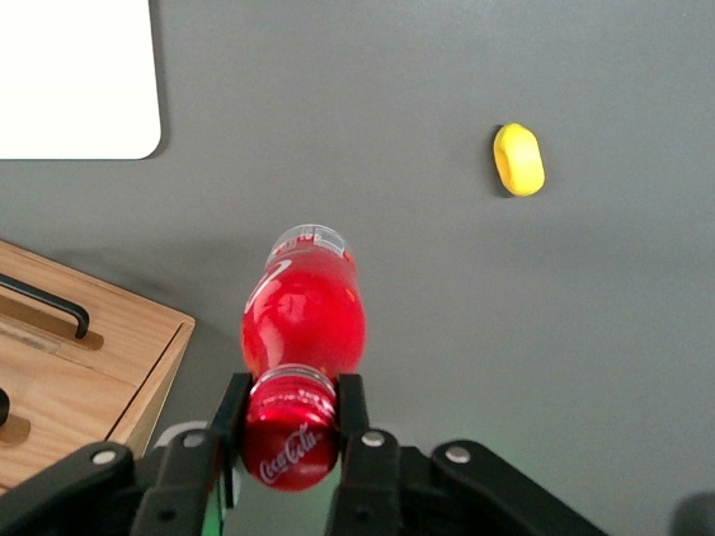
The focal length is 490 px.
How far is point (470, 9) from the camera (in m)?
0.536
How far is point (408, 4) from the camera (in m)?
0.536
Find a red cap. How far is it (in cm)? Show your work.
Pixel: (290, 450)
Endpoints: (290, 365), (290, 490)
Apparent size = 490 - 365 = 125 px
True size ≈ 3.3 cm
Distance = focal length * true size / apparent size = 490 * 3.3 / 125 = 12.9 cm
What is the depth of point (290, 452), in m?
0.126
